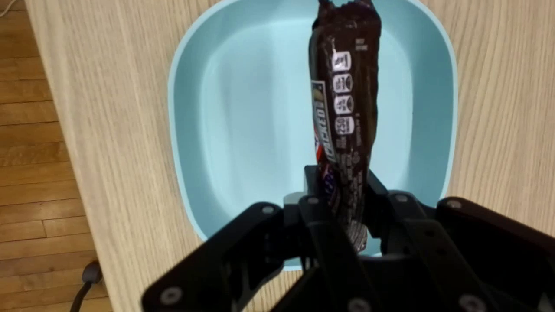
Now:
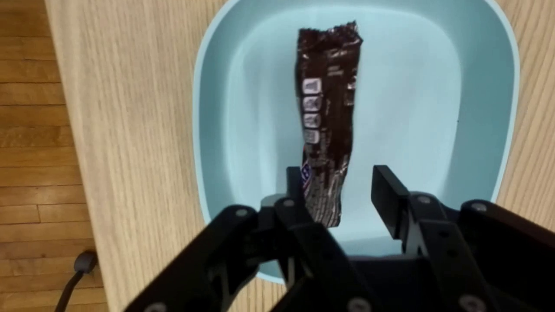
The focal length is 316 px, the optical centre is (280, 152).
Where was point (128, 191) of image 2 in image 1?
[121, 197]
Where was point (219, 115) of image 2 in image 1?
[196, 123]
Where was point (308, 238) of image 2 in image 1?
on the gripper
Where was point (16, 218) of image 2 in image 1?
[23, 234]
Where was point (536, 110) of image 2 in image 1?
[484, 98]
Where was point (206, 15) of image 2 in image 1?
[177, 36]
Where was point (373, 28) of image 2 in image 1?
hidden
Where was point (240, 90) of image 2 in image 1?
[214, 100]
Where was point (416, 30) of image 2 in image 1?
hidden
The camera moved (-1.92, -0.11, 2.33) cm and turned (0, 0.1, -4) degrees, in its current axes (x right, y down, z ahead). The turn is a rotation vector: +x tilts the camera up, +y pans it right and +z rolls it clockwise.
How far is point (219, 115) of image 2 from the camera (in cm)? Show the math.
Match in image 1: (196, 123)
Lens distortion: small
Corrected for the turn = (196, 123) rotated by (0, -0.1, 4) degrees = (198, 117)
Parallax in x = 198 - 219 = -21 px
Pixels from centre = 198 - 280 = -82 px
Depth = (focal length * move right - pixels from centre * move ahead) / parallax = (316 * (-1.92) - (-82) * 2.33) / (-21) = (-606.72 - (-191.06)) / (-21) = -415.66 / (-21) = 19.8 cm
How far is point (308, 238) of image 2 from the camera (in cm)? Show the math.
Match in image 1: it moves with the camera, so can't triangulate
Depth ~ 9.2 cm
